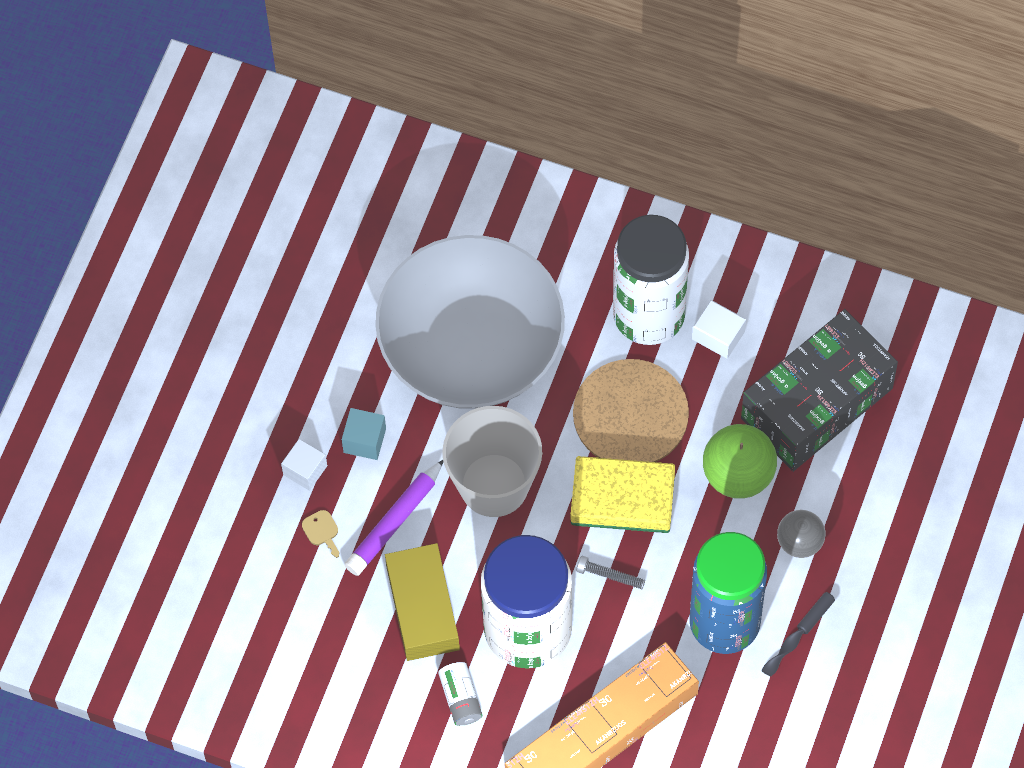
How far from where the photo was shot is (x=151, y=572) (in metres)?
3.41

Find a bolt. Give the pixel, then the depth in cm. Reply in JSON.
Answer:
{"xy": [608, 573], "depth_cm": 339.1}

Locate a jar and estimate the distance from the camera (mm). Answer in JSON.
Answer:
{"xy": [727, 592], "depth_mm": 3235}

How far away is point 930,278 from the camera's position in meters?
3.99

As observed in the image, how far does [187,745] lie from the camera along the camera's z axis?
334.8cm

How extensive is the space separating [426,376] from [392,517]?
0.14 metres

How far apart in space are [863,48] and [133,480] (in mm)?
799

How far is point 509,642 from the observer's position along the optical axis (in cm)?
331.0

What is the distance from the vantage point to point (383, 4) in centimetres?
387.4

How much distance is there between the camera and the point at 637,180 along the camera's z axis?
4.03m

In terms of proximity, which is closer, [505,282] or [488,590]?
[488,590]

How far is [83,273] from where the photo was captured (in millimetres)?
3528

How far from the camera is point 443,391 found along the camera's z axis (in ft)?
11.35

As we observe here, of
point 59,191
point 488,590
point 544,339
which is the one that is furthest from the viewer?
point 59,191

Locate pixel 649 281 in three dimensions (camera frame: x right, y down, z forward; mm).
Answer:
(121, -90, 3364)

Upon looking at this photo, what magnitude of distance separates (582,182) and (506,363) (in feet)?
0.65

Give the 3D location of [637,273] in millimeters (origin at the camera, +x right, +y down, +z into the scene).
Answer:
(110, -97, 3357)

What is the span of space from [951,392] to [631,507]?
31.7 centimetres

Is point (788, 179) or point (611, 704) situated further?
point (788, 179)
